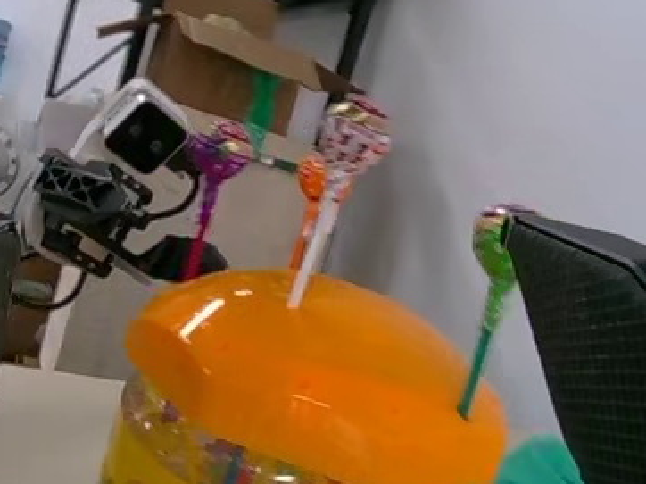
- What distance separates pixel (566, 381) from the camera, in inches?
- From the lens, pixel (566, 381) is about 3.6 in away.
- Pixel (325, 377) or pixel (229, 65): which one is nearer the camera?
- Looking at pixel (325, 377) and pixel (229, 65), the camera sits closer to pixel (325, 377).
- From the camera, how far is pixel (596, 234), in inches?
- The camera is separated from pixel (596, 234) by 3.5 in.
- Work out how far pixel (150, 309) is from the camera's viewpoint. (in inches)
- The camera depth at pixel (150, 309) is 10.2 in.
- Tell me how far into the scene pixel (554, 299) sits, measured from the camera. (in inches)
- Looking through the camera, pixel (554, 299) is about 3.7 in away.
